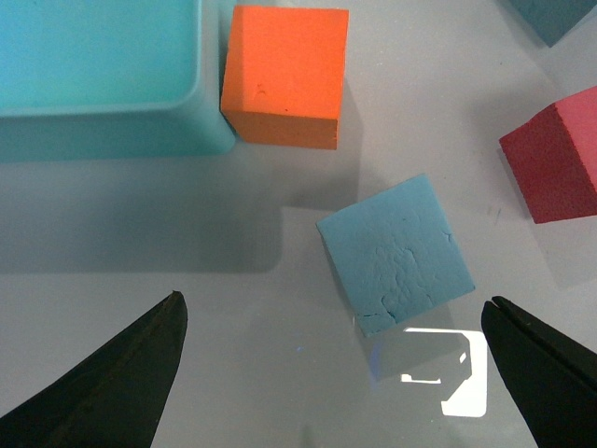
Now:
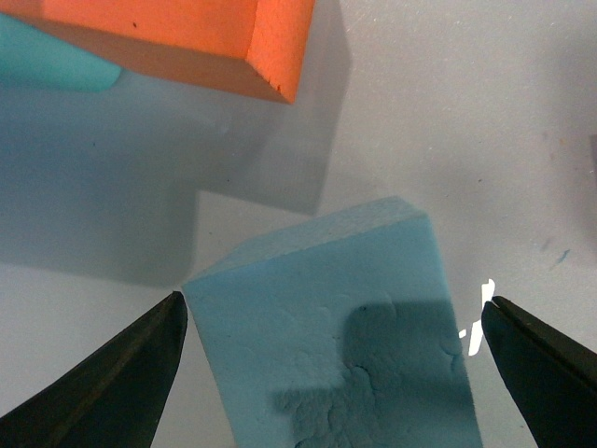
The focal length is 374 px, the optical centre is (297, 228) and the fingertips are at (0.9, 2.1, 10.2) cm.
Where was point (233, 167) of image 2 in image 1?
[302, 191]
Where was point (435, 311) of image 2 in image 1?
[436, 215]
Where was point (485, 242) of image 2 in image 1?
[456, 212]
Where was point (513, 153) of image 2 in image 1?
[459, 162]
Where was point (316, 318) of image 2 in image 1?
[383, 228]
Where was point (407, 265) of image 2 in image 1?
[420, 196]
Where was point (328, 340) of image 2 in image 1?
[390, 238]
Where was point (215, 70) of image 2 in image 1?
[310, 131]
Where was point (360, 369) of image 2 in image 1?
[407, 250]
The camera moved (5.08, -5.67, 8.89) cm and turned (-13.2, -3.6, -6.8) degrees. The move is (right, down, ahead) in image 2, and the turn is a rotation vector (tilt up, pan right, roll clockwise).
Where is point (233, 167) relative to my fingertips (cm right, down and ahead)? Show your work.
Match in image 1: (302, 191)
Lens distortion: small
With the camera's turn undone = (302, 191) rotated by (13.2, 3.6, 6.8) degrees = (336, 103)
Shift in x = 336 - 233 = 103 px
Pixels from centre = 336 - 297 = 39 px
Depth = (focal length · move right - pixels from centre · move ahead) / shift = (374 · 5.08 - 39 · 8.89) / 103 = (1899.92 - 346.71) / 103 = 1553.21 / 103 = 15.1 cm
Right of the camera = (x - centre x) · depth / focal length = (233 - 297) · 15.1 / 374 = -2.6 cm
Down from the camera = (y - centre y) · depth / focal length = (167 - 228) · 15.1 / 374 = -2.5 cm
From the fingertips = (right, down, depth) - fingertips = (-2.6, -2.5, 15.1) - (0.9, 2.1, 10.2) = (-3.5, -4.6, 4.9) cm
Between the fingers? no
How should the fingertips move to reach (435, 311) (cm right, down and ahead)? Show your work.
Match in image 1: (436, 215)
Lens distortion: small
With the camera's turn undone = (436, 215) rotated by (13.2, 3.6, 6.8) degrees = (474, 144)
Shift in y = 144 - 311 = -167 px
Pixels from centre = 144 - 228 = -84 px
Depth = (focal length · move down - pixels from centre · move ahead) / shift = (374 · (-5.67) - (-84) · 8.89) / (-167) = (-2120.58 - (-746.76)) / (-167) = -1373.82 / (-167) = 8.2 cm
Right of the camera = (x - centre x) · depth / focal length = (435 - 297) · 8.2 / 374 = 3.0 cm
Down from the camera = (y - centre y) · depth / focal length = (311 - 228) · 8.2 / 374 = 1.8 cm
From the fingertips = (right, down, depth) - fingertips = (3.0, 1.8, 8.2) - (0.9, 2.1, 10.2) = (2.1, -0.3, -2.0) cm
Between the fingers? maybe
